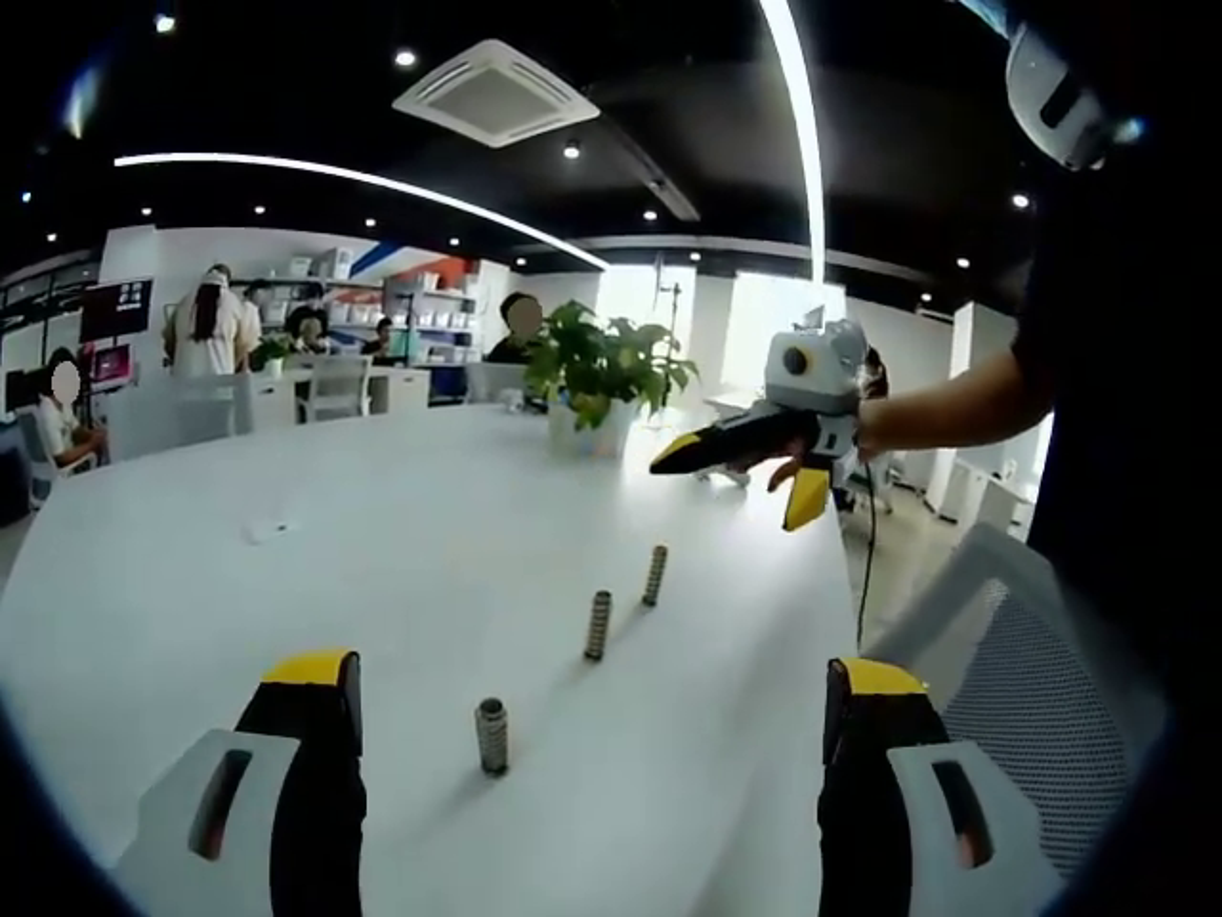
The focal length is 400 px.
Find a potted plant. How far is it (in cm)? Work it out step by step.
Location: (596, 373)
Endpoints: (550, 420), (642, 325)
Size in the image = √((642 − 550)² + (420 − 325)²) = 132 px
Actual size ≈ 29.4 cm
Distance = focal length × actual size / size in the image = 400 × 29.4 / 132 = 89.1 cm
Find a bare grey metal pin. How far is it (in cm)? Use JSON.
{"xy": [659, 553], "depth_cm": 34.5}
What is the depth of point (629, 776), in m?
0.180
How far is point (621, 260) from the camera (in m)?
5.535
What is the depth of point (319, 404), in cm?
228.8
